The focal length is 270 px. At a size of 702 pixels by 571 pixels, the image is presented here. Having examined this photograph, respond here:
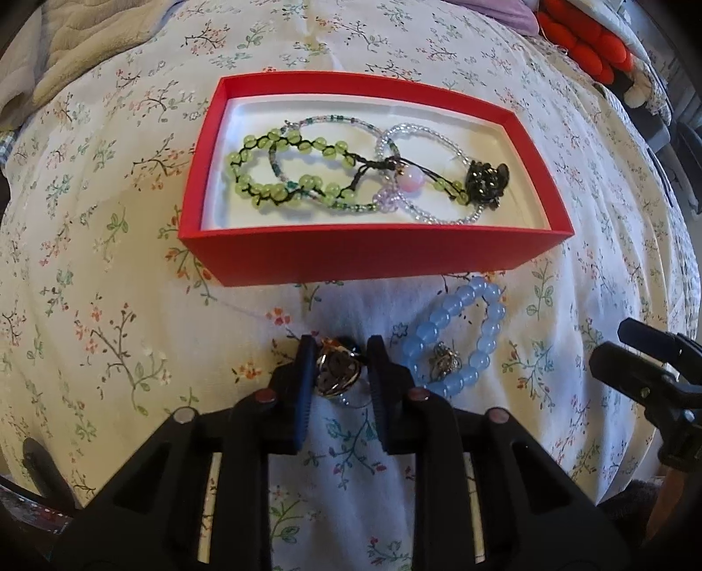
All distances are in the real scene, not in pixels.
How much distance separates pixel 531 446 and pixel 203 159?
146 millimetres

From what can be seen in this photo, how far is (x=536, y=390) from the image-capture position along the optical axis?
12.6 centimetres

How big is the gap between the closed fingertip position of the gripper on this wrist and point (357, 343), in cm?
1.0

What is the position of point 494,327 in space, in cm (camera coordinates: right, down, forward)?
(9.2, 3.0, 14.1)

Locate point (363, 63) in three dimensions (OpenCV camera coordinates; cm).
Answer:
(2.2, -19.7, 19.3)

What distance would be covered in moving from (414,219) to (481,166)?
0.175 feet

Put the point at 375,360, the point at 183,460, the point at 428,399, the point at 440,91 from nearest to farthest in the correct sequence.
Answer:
the point at 183,460 → the point at 428,399 → the point at 375,360 → the point at 440,91

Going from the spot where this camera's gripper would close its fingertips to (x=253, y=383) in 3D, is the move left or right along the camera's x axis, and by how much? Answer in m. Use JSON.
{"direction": "left", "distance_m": 0.040}

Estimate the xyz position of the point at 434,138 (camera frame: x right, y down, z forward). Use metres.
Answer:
(0.052, -0.076, 0.129)

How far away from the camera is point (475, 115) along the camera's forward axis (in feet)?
0.437

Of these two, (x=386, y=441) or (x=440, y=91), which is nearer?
(x=386, y=441)

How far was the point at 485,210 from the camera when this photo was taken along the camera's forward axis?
123mm

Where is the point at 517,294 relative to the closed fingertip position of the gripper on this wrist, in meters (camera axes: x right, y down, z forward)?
(0.115, -0.023, 0.017)

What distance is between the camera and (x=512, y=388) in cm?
12.8

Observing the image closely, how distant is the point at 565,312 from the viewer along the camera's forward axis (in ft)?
0.485

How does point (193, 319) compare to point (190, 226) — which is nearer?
point (190, 226)

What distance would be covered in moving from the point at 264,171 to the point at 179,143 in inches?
3.84

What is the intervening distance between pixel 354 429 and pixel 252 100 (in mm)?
171

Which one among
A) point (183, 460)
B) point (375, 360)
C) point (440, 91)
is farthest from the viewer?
point (440, 91)

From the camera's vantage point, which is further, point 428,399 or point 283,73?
point 283,73

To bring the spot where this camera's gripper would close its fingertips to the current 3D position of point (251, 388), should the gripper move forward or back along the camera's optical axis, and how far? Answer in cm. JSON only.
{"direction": "back", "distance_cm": 1.8}

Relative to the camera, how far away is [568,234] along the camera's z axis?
10.1 centimetres

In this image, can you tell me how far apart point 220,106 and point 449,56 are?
29.2cm

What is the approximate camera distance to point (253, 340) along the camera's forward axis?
12.0 cm

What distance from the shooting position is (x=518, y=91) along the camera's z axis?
0.743 ft

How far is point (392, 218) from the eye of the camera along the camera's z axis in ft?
0.351

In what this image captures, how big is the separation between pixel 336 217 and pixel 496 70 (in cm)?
35.3
